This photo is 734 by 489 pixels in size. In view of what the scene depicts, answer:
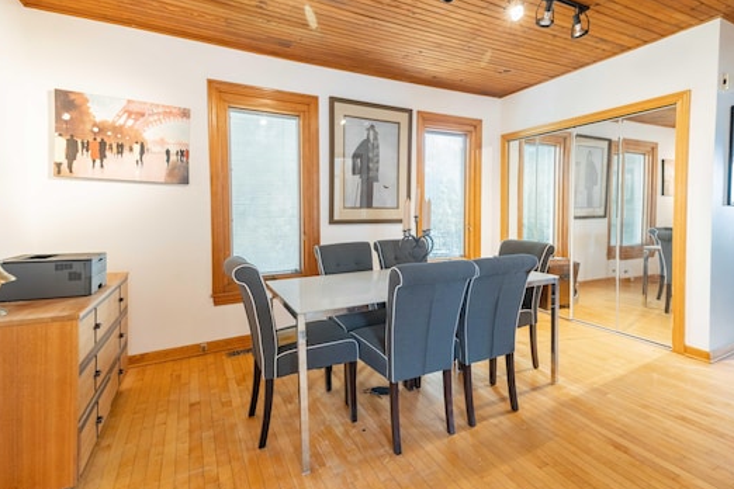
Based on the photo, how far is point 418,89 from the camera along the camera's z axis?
4.26 meters

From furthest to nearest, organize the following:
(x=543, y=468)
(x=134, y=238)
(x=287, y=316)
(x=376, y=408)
(x=287, y=316), (x=134, y=238), (x=376, y=408), (x=543, y=468)

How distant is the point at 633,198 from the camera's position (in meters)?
3.49

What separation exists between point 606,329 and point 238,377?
3.43 m

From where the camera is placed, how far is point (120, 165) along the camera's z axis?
10.0 feet

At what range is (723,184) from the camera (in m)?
2.90

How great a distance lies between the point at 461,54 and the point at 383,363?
2.86 meters

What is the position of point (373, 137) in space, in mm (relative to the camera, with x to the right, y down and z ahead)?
(79, -1140, 4019)

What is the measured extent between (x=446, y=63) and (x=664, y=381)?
10.6 ft

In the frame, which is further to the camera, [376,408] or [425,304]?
[376,408]

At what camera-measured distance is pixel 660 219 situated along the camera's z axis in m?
3.37

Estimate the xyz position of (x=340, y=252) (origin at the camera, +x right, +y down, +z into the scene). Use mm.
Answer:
(-194, 53, 3089)

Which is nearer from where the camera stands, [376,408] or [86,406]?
[86,406]

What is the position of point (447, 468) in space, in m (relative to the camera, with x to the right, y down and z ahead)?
(0.40, 1.08, 1.92)

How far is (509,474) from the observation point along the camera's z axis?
185 cm

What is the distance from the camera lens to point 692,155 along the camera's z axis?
294 centimetres

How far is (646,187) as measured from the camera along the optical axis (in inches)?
136

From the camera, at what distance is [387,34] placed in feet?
10.1

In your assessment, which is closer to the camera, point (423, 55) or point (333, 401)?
point (333, 401)

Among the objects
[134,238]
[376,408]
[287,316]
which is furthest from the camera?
[287,316]

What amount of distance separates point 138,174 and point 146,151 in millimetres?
199

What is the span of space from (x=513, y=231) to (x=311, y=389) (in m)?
3.19

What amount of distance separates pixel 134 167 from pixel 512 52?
336 centimetres
